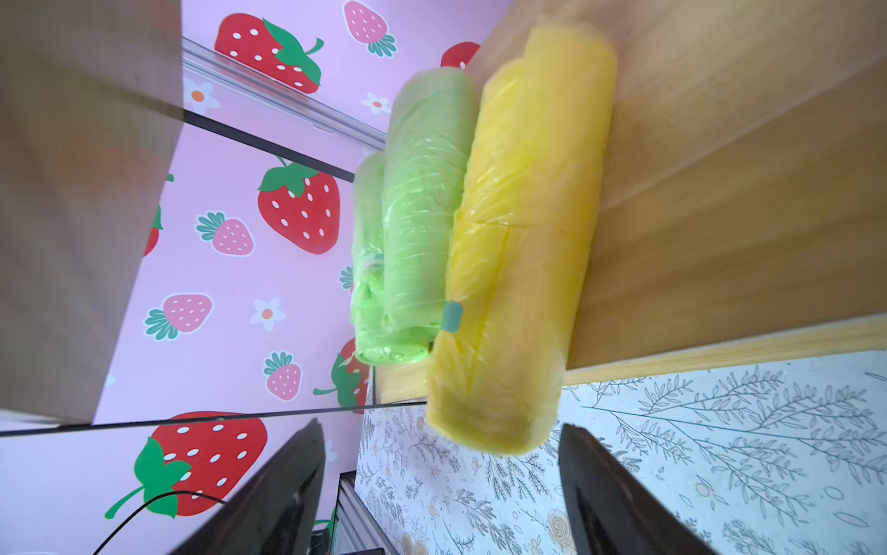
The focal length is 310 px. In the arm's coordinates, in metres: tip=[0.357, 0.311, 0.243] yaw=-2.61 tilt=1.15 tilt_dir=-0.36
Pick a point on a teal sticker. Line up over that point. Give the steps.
Teal sticker: at (454, 307)
Going straight down, the gripper lands at: (466, 446)
Offset right in the image ≈ 0.002 m
Offset up in the image ≈ 0.042 m
Image right, in the arm's axes = (cos(yaw), sin(yaw)) = (cos(-2.61), sin(-2.61)) = (-0.862, -0.507)
Image up, in the arm's axes = (-sin(yaw), cos(yaw)) = (0.507, -0.862)
Move = offset right * image right + offset up * image up = 0.002 * (-0.862, -0.507) + 0.042 * (0.507, -0.862) = (0.020, -0.037) m
Goal = tip + move = (0.357, 0.311) + (0.020, -0.037) = (0.377, 0.274) m
Distance to move = sqrt(0.020^2 + (-0.037)^2) = 0.042 m
Lined up before the move (within 0.02 m)? 0.042 >= 0.02, so no
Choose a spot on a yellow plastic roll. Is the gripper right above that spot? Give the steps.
Yellow plastic roll: at (528, 211)
Going straight down, the gripper lands at: (466, 446)
Offset right in the image ≈ 0.026 m
Offset up in the image ≈ 0.070 m
Image right, in the arm's axes = (cos(yaw), sin(yaw)) = (cos(-2.61), sin(-2.61)) = (-0.862, -0.507)
Image up, in the arm's axes = (-sin(yaw), cos(yaw)) = (0.507, -0.862)
Move = offset right * image right + offset up * image up = 0.026 * (-0.862, -0.507) + 0.070 * (0.507, -0.862) = (0.013, -0.074) m
Goal = tip + move = (0.357, 0.311) + (0.013, -0.074) = (0.370, 0.237) m
Distance to move = sqrt(0.013^2 + (-0.074)^2) = 0.075 m
Lined up (within 0.02 m)? 0.075 >= 0.02, so no
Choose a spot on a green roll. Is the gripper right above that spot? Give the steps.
Green roll: at (435, 102)
Going straight down, the gripper lands at: (466, 446)
Offset right in the image ≈ -0.019 m
Offset up in the image ≈ 0.148 m
Image right, in the arm's axes = (cos(yaw), sin(yaw)) = (cos(-2.61), sin(-2.61)) = (-0.862, -0.507)
Image up, in the arm's axes = (-sin(yaw), cos(yaw)) = (0.507, -0.862)
Move = offset right * image right + offset up * image up = -0.019 * (-0.862, -0.507) + 0.148 * (0.507, -0.862) = (0.091, -0.118) m
Goal = tip + move = (0.357, 0.311) + (0.091, -0.118) = (0.448, 0.193) m
Distance to move = sqrt(0.091^2 + (-0.118)^2) = 0.149 m
Lined up (within 0.02 m)? 0.149 >= 0.02, so no
